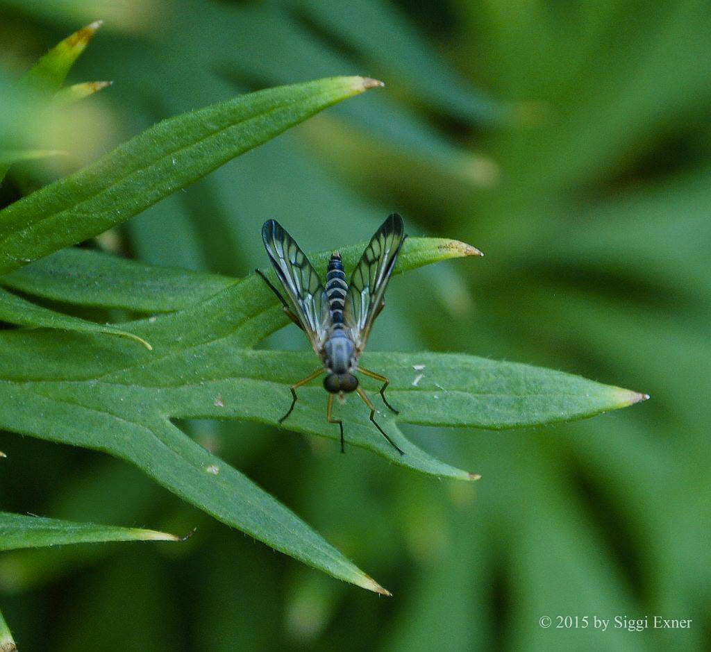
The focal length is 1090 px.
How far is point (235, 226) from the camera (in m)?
0.109
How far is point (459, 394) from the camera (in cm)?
7.4
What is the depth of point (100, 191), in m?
0.074
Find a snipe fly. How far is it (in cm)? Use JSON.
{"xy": [335, 308], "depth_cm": 8.4}
